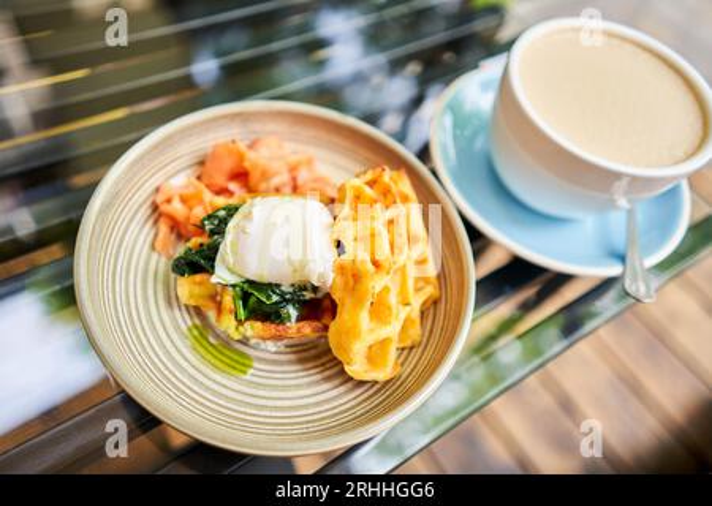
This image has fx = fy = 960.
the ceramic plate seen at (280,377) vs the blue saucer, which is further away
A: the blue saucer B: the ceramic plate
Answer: A
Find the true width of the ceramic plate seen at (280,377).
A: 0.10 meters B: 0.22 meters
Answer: B
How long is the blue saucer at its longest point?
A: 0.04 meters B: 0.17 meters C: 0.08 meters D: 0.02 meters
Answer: B
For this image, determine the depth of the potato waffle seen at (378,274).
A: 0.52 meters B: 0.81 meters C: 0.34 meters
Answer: A
